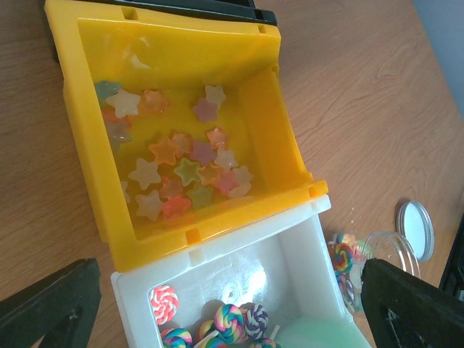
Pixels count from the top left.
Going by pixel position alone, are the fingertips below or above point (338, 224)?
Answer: below
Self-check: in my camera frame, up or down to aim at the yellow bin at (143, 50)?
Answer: up
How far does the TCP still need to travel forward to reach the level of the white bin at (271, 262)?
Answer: approx. 12.4 cm
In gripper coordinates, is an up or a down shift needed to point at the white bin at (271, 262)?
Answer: down
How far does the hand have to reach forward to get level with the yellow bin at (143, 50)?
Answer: approx. 10.5 cm
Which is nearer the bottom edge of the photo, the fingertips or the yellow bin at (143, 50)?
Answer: the fingertips
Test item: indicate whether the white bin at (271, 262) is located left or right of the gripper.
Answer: right
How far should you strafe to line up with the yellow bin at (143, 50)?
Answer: 5.0 cm left
